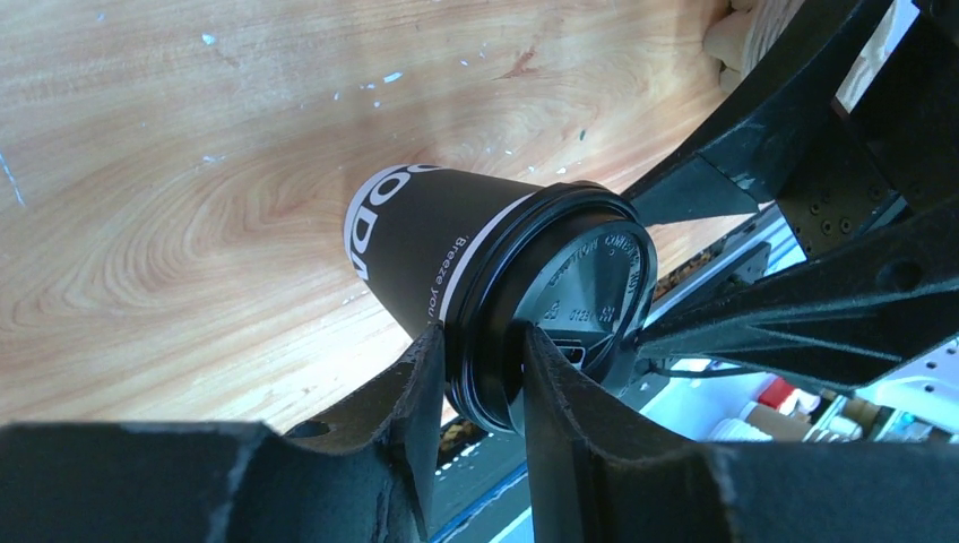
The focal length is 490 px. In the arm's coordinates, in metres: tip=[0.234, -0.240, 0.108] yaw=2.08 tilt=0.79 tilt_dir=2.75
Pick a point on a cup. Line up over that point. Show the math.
Cup: at (414, 244)
Going straight down, the gripper lands at: (356, 246)
Offset right in the picture ≈ -0.001 m
Offset up in the picture ≈ 0.018 m
Picture right, in the arm's axes = (cos(yaw), sin(yaw)) = (cos(2.08), sin(2.08)) = (-0.487, 0.873)
Picture up, in the arm's axes = (-sin(yaw), cos(yaw)) = (-0.873, -0.487)
Move = offset right × picture right + offset up × picture up = -0.001 × (-0.487, 0.873) + 0.018 × (-0.873, -0.487) = (-0.015, -0.010) m
New position = tip + move = (0.234, -0.240) + (-0.015, -0.010) = (0.219, -0.250) m
Distance to move = √((-0.015)² + (-0.010)²) = 0.018 m
Lined up before moving (within 0.02 m)? 0.018 < 0.02, so yes
